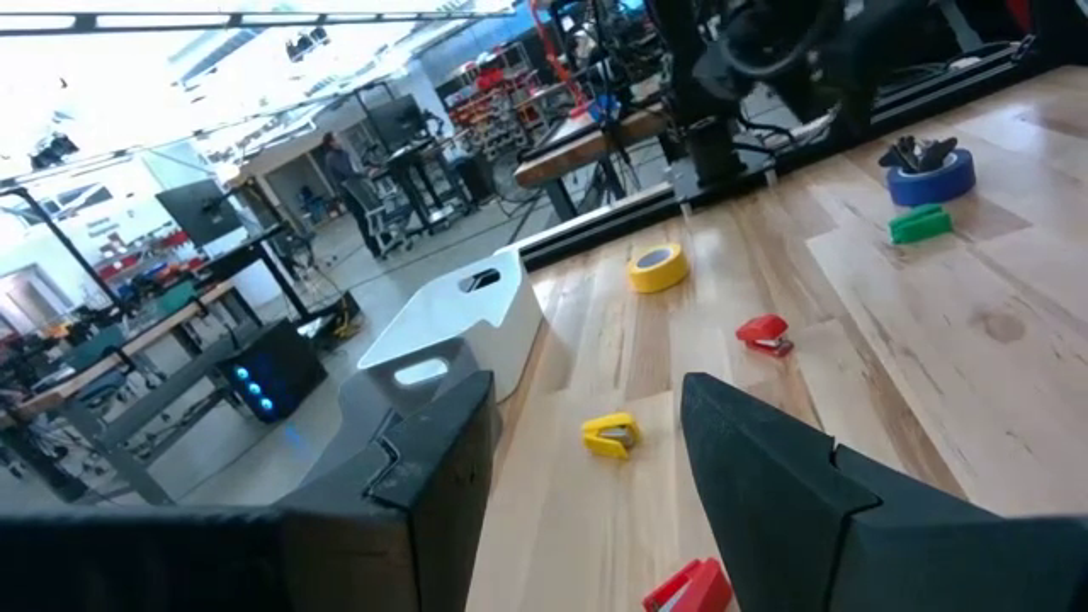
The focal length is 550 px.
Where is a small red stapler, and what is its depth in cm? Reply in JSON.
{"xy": [760, 332], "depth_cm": 40.2}
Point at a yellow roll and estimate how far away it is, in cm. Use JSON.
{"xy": [655, 269], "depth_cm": 56.3}
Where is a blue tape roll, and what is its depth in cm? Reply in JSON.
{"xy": [930, 187], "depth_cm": 46.6}
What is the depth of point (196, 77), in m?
4.389
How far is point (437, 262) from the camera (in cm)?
439.9
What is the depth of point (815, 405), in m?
0.336
